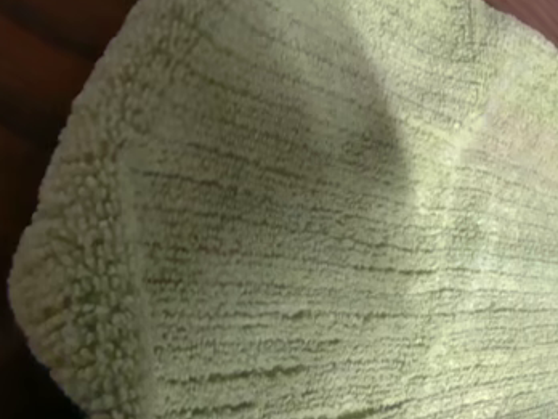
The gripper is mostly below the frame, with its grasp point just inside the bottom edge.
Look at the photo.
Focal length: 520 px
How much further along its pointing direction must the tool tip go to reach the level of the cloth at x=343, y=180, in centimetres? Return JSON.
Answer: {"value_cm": 6.3}
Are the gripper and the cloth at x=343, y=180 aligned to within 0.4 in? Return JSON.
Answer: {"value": false}
